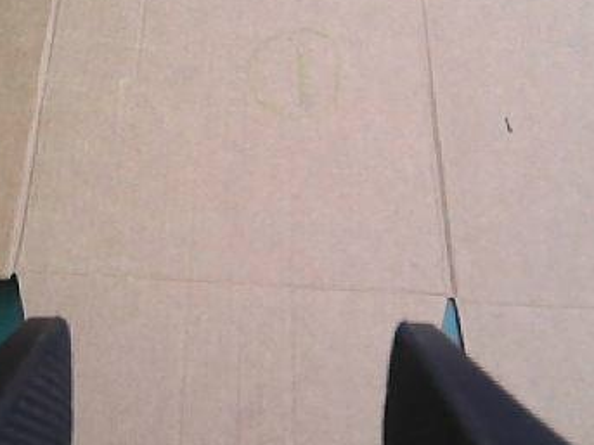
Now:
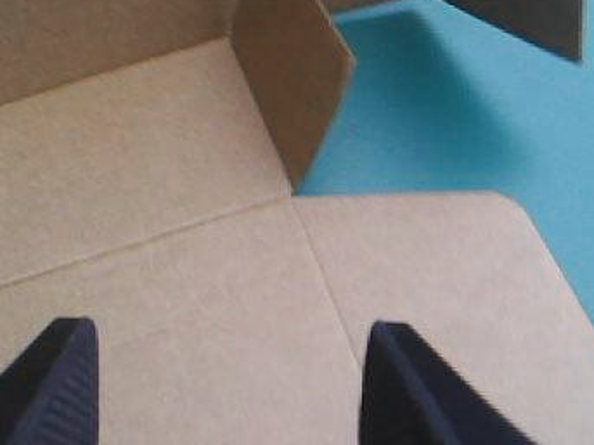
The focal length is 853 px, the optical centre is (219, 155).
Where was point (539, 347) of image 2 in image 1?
[386, 237]
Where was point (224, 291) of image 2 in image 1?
[80, 207]
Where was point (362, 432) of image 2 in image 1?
on the gripper
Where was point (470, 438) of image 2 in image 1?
on the gripper
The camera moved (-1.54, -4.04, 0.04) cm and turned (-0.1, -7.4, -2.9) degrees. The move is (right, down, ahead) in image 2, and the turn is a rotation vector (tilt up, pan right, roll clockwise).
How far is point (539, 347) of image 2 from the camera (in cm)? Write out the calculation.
In image 1: (386, 237)
Lens distortion: small
Without the rotation = (386, 237) rotated by (0.1, 7.4, 2.9) degrees = (499, 250)
Disparity in y = 250 - 347 = -97 px
Pixels from centre = 250 - 155 = 95 px
Depth = (focal length · move down - pixels from centre · move ahead) / disparity = (853 · (-4.04) - 95 · 0.04) / (-97) = (-3446.12 - 3.8) / (-97) = -3449.92 / (-97) = 35.6 cm
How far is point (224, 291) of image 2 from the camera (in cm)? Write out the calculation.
In image 1: (80, 207)
Lens distortion: small
Without the rotation = (80, 207) rotated by (0.1, 7.4, 2.9) degrees = (189, 201)
Disparity in y = 201 - 291 = -90 px
Pixels from centre = 201 - 155 = 46 px
Depth = (focal length · move down - pixels from centre · move ahead) / disparity = (853 · (-4.04) - 46 · 0.04) / (-90) = (-3446.12 - 1.84) / (-90) = -3447.96 / (-90) = 38.3 cm
